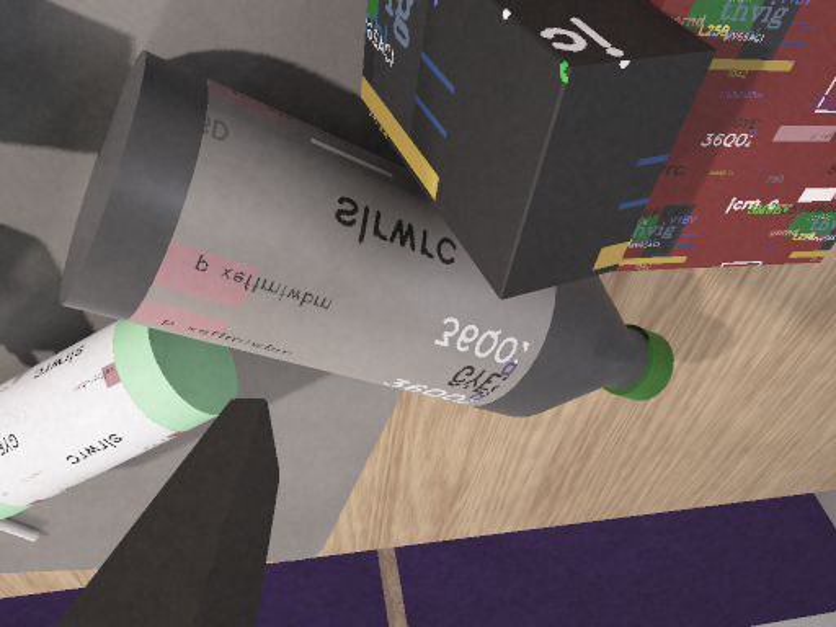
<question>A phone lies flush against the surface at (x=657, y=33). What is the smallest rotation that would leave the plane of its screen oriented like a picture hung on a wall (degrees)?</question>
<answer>About 0 degrees.</answer>
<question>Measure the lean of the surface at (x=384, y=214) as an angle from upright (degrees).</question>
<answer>About 25 degrees.</answer>
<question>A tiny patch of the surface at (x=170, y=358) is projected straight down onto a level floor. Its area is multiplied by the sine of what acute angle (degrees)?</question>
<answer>About 0 degrees.</answer>
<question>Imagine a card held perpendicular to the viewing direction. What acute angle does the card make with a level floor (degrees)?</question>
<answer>About 49 degrees.</answer>
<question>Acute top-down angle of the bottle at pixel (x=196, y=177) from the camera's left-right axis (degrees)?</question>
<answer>About 34 degrees.</answer>
